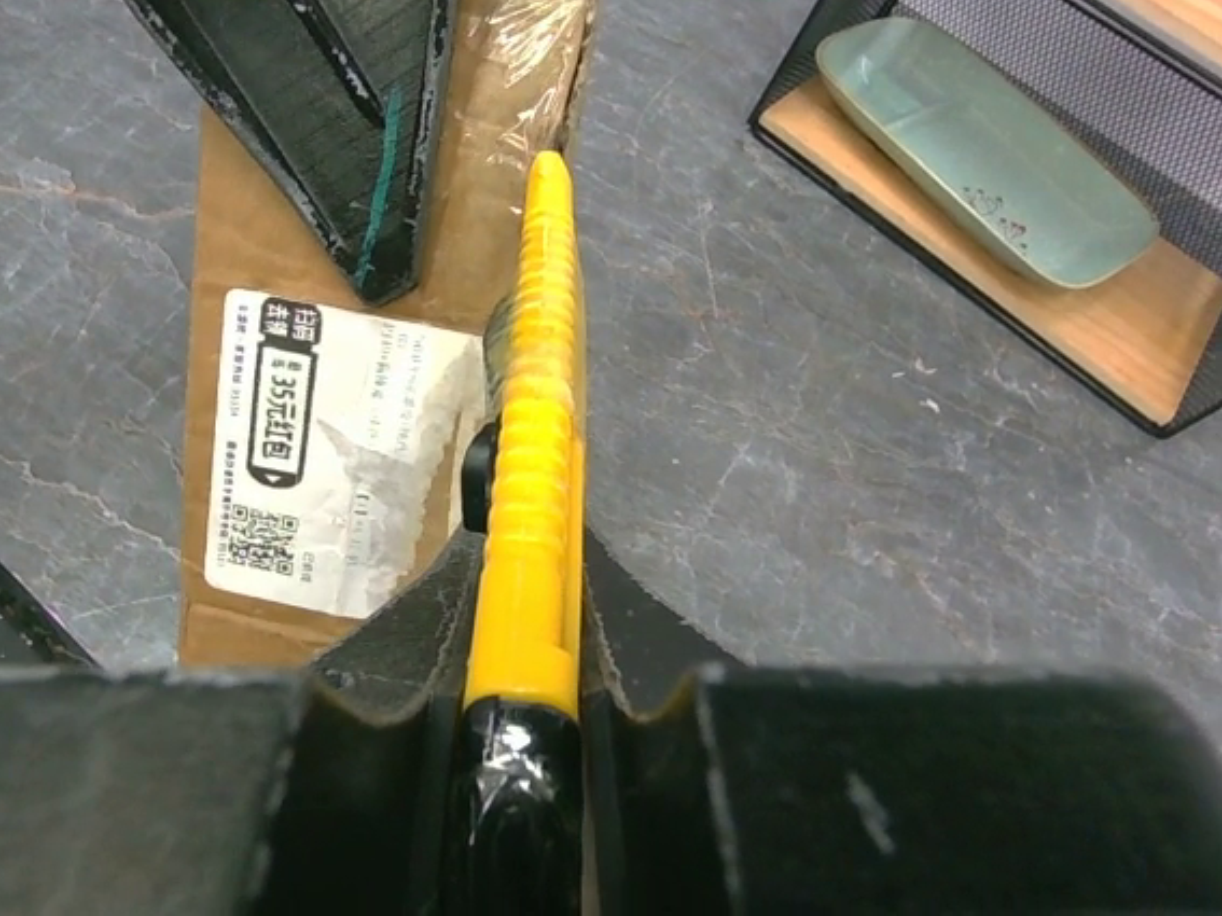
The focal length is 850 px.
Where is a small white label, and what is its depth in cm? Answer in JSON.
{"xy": [343, 404], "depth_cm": 18.4}
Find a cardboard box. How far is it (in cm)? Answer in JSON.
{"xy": [526, 11], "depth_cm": 15.6}
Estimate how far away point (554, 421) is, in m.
0.113
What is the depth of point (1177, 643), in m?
0.394
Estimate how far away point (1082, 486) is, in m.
0.433
